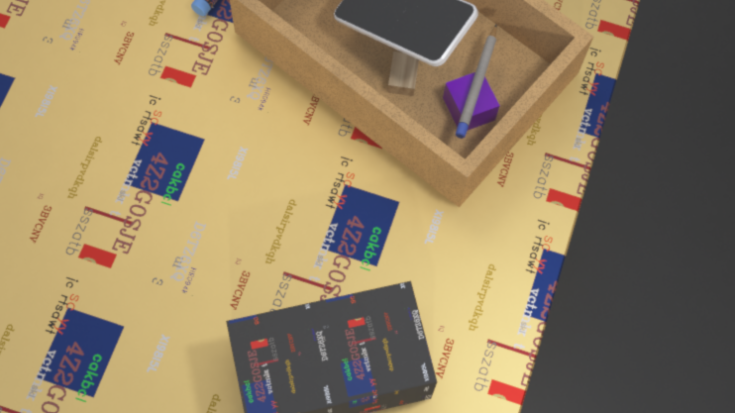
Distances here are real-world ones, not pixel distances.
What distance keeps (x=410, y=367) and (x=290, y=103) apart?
321 millimetres

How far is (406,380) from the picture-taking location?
1.001 metres

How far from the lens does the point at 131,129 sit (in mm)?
1159

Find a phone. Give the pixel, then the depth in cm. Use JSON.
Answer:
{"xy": [406, 16], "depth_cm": 112.2}

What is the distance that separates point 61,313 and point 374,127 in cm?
34.8

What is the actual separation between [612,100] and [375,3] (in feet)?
2.693

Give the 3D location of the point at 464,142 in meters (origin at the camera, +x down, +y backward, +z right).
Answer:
(-0.065, -1.161, 0.097)

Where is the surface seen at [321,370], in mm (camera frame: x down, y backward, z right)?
(143, -1002, -40)

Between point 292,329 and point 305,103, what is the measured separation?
0.875ft

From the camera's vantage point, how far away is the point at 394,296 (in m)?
1.029

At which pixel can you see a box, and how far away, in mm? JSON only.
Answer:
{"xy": [331, 360], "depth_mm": 1006}

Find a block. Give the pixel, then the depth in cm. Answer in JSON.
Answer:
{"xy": [403, 74], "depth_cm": 116.9}

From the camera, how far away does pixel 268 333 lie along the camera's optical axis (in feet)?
3.325

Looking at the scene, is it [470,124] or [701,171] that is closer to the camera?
[470,124]

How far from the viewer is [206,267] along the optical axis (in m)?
1.107

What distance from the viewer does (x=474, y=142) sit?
1.161 meters

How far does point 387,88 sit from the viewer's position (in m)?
1.181

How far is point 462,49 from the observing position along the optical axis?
1.201m
